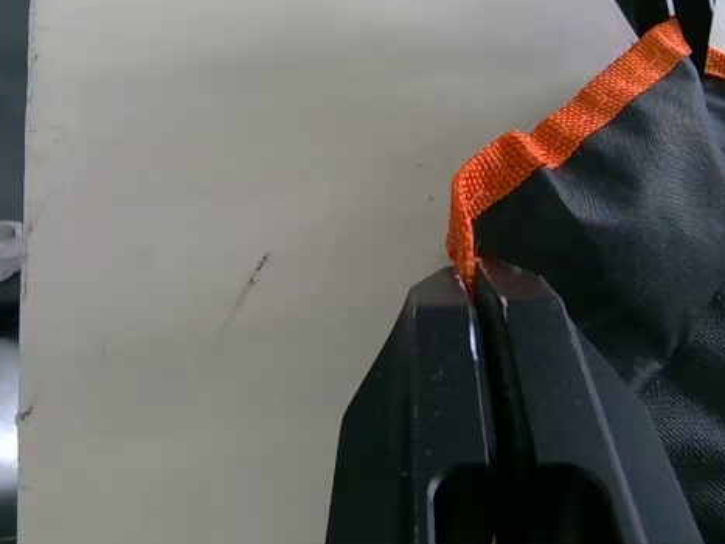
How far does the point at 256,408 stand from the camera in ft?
0.332

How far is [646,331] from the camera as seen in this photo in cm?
10.2

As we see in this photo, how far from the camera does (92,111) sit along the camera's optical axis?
141 millimetres

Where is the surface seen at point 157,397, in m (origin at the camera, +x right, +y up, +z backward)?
(-0.033, -0.020, -0.103)

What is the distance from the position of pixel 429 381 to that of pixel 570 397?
1.5cm

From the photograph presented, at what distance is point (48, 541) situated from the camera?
0.291 feet

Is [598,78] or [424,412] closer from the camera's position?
[424,412]

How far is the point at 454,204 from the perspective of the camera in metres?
0.106

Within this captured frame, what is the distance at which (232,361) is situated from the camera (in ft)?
0.351

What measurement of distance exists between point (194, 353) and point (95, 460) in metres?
0.022

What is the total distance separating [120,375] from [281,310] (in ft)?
0.094

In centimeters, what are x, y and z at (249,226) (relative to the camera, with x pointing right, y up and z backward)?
(-2.3, 0.9, -12.4)

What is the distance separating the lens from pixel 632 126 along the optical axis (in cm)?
11.3

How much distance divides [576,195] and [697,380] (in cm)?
3.8

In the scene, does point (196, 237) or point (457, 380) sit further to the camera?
point (196, 237)

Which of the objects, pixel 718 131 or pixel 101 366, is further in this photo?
pixel 718 131

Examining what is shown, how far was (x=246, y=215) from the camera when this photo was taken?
12.6 cm

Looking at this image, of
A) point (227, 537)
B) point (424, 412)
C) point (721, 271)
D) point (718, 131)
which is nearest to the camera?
point (424, 412)

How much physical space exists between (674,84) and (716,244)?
0.123 ft

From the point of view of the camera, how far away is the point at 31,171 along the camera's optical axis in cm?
12.9

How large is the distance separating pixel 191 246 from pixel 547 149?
71mm

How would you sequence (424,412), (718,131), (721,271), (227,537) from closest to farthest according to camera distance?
(424,412) < (227,537) < (721,271) < (718,131)

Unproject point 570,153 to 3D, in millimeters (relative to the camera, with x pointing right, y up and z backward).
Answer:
(39, 22, -110)
